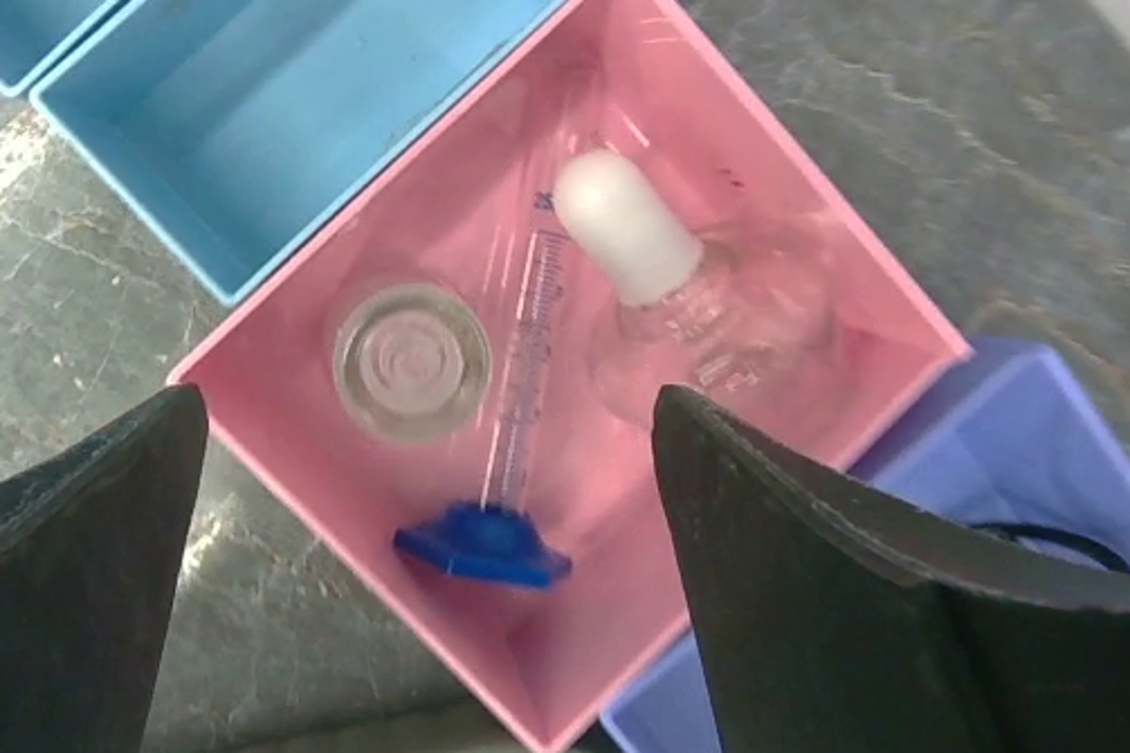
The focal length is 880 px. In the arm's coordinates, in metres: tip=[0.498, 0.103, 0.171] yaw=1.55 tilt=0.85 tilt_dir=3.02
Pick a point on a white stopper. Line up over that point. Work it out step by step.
White stopper: pixel (609, 205)
Going straight down, the gripper lands at: (397, 365)
Offset right in the picture ≈ 0.062 m
Offset up in the picture ≈ 0.041 m
Picture right, in the arm's axes = (cos(yaw), sin(yaw)) = (cos(1.55), sin(1.55)) = (0.021, 1.000)
Picture up, in the arm's axes = (-sin(yaw), cos(yaw)) = (-1.000, 0.021)
Move = offset right × picture right + offset up × picture up = 0.062 × (0.021, 1.000) + 0.041 × (-1.000, 0.021) = (-0.040, 0.063) m
Target = tip + move = (0.498, 0.103) + (-0.040, 0.063) = (0.458, 0.166) m
Distance to move = √((-0.040)² + 0.063²) = 0.075 m
Lined up before the move (within 0.02 m)? 0.075 ≥ 0.02, so no
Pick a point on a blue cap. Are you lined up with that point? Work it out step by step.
Blue cap: pixel (484, 542)
Going straight down, the gripper lands at: (397, 365)
Offset right in the picture ≈ 0.029 m
Offset up in the picture ≈ -0.058 m
Picture right, in the arm's axes = (cos(yaw), sin(yaw)) = (cos(1.55), sin(1.55)) = (0.021, 1.000)
Picture up, in the arm's axes = (-sin(yaw), cos(yaw)) = (-1.000, 0.021)
Move = offset right × picture right + offset up × picture up = 0.029 × (0.021, 1.000) + (-0.058) × (-1.000, 0.021) = (0.059, 0.028) m
Target = tip + move = (0.498, 0.103) + (0.059, 0.028) = (0.557, 0.131) m
Distance to move = √(0.059² + 0.028²) = 0.065 m
Lined up (within 0.02 m)? 0.065 ≥ 0.02, so no
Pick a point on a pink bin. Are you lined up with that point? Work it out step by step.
Pink bin: pixel (618, 57)
Going straight down, the gripper lands at: (397, 365)
Offset right in the picture ≈ 0.076 m
Offset up in the picture ≈ 0.091 m
Picture right, in the arm's axes = (cos(yaw), sin(yaw)) = (cos(1.55), sin(1.55)) = (0.021, 1.000)
Picture up, in the arm's axes = (-sin(yaw), cos(yaw)) = (-1.000, 0.021)
Move = offset right × picture right + offset up × picture up = 0.076 × (0.021, 1.000) + 0.091 × (-1.000, 0.021) = (-0.089, 0.078) m
Target = tip + move = (0.498, 0.103) + (-0.089, 0.078) = (0.409, 0.181) m
Distance to move = √((-0.089)² + 0.078²) = 0.118 m
Lined up (within 0.02 m)? 0.118 ≥ 0.02, so no
